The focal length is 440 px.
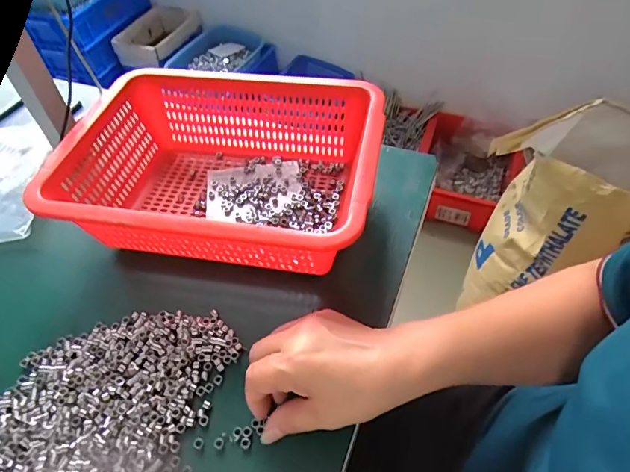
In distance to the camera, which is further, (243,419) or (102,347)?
(102,347)

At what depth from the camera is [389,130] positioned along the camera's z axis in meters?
1.60

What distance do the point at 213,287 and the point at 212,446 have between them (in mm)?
143

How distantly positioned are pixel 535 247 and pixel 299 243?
763mm

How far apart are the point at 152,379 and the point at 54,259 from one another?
19.7 centimetres

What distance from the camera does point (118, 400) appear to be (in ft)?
1.17

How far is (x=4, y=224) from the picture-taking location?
48.6cm

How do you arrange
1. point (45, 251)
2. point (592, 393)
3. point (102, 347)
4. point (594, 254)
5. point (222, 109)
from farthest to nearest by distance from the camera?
point (594, 254), point (222, 109), point (45, 251), point (102, 347), point (592, 393)

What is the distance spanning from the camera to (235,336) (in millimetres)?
390

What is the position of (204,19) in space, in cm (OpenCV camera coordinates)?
(-46.7, -91.9, 185.5)

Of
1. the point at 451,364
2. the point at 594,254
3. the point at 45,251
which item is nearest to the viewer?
the point at 451,364

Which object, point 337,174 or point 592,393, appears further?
point 337,174

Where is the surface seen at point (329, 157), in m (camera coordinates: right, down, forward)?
(0.018, -0.095, 0.528)

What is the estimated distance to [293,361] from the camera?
0.988 feet

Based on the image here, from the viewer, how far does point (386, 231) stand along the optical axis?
0.46 metres

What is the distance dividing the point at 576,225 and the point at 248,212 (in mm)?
665

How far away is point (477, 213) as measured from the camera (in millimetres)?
1397

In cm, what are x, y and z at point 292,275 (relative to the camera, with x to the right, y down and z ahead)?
(-2.1, 3.8, 42.1)

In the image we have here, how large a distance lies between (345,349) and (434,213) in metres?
1.28

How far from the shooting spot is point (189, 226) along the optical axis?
0.35 metres

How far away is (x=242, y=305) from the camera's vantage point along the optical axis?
414mm

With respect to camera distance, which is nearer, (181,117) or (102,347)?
(102,347)

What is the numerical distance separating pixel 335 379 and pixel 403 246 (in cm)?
19.4
